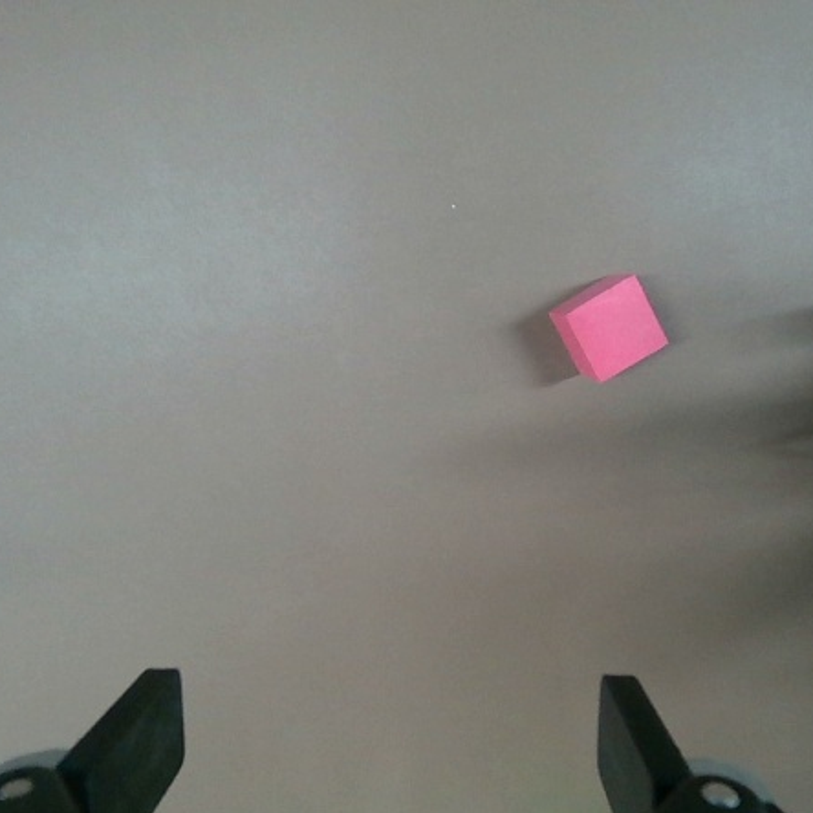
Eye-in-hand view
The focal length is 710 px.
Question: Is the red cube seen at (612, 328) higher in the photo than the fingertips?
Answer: yes

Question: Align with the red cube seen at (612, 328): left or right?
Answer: right

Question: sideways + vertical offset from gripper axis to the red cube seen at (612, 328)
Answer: 14.1 centimeters to the right, 11.8 centimeters up

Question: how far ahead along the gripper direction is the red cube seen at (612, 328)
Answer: 37.5 centimeters

